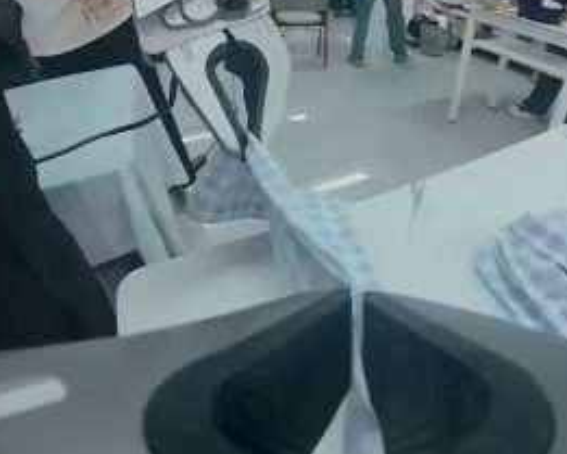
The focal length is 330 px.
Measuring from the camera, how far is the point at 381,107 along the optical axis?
6.822 ft

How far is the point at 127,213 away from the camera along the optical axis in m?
0.616

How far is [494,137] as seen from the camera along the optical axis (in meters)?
1.735

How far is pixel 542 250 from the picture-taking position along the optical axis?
0.223 m

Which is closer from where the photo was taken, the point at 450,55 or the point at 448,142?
the point at 448,142

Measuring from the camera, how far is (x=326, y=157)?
1.697m

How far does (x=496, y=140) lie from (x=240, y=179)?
204.7 centimetres

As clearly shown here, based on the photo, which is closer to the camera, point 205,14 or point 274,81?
point 205,14

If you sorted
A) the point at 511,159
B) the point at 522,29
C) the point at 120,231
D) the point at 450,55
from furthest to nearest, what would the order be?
the point at 450,55 → the point at 522,29 → the point at 120,231 → the point at 511,159

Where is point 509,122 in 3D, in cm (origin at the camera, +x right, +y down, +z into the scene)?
(159.1, -67.3, 186.8)

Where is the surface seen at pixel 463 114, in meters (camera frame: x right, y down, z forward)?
(1.272, -0.762, 1.979)

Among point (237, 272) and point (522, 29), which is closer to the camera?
point (237, 272)

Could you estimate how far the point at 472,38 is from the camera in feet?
4.833

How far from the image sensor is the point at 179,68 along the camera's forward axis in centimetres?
22.5

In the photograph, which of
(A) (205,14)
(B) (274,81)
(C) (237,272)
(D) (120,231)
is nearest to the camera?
(A) (205,14)

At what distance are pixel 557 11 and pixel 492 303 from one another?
5.824ft

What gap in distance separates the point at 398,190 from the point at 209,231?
110.5 centimetres

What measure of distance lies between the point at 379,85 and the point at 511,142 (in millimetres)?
1150

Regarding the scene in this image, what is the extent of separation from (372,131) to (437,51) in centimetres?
207.7

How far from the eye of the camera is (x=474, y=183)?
0.339 metres

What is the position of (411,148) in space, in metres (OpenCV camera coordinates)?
(0.720, -0.425, 1.715)

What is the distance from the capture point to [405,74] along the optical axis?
2.515 m

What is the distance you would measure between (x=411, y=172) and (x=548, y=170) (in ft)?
4.157
